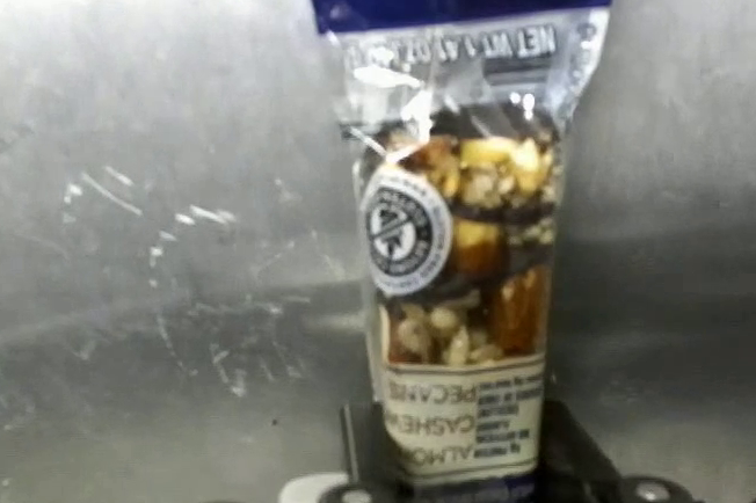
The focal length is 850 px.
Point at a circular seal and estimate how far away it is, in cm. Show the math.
Position in the image: (404, 209)
Edges: (395, 167), (421, 289)
Size in the image = √((421 − 395)² + (289 − 167)²) = 125 px
Real size ≈ 1.9 cm
Distance from the camera = focal length × real size / size in the image = 850 × 1.9 / 125 = 12.9 cm
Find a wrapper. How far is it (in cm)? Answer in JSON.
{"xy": [465, 37], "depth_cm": 12.1}
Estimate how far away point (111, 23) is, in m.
0.159
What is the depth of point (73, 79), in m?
0.164
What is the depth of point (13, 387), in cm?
18.9
